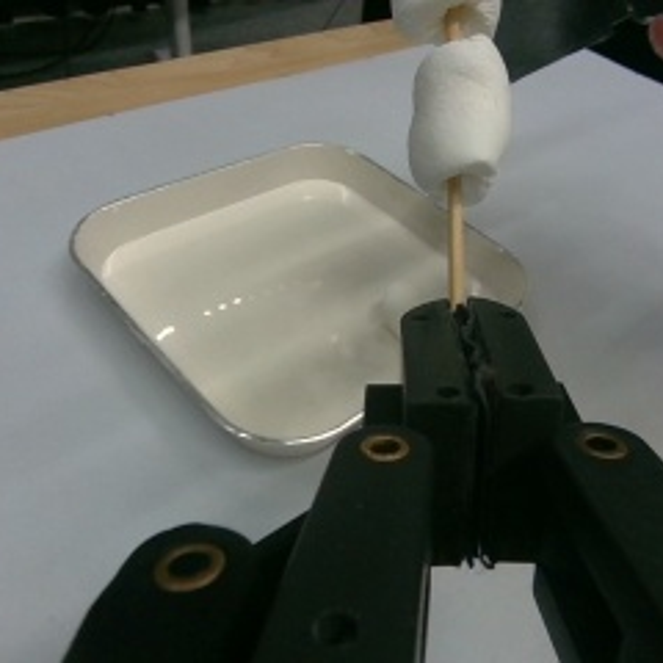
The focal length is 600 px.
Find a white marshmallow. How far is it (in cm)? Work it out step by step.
Pixel: (459, 131)
Edge pixels: (412, 120), (509, 120)
Apparent span = 509 - 412 = 97 px
True span ~ 2.4 cm
Depth = focal length * true span / apparent span = 600 * 2.4 / 97 = 14.8 cm
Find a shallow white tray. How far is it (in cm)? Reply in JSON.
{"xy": [263, 263], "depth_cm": 27.1}
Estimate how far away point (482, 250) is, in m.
0.279
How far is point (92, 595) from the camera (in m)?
0.166
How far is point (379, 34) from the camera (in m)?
0.535
